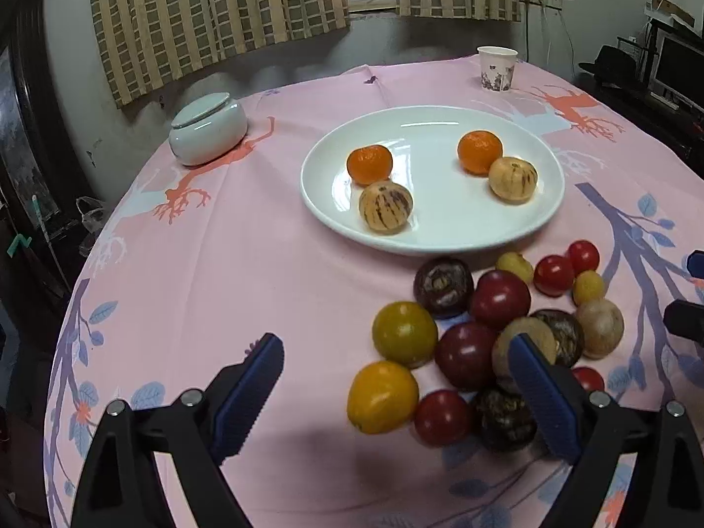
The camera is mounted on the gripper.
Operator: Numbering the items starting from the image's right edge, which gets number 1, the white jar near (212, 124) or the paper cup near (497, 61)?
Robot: The paper cup.
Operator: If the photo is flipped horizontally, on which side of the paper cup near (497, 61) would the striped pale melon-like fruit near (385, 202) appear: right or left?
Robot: Right.
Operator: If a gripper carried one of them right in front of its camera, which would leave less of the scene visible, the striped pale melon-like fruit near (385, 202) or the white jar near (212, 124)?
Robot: The white jar.
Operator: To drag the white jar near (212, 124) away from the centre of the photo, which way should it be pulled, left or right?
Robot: Left.
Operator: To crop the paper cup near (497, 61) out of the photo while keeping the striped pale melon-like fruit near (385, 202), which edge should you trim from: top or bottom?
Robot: Top.
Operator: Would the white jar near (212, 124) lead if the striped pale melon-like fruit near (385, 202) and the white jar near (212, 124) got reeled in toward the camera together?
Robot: No.
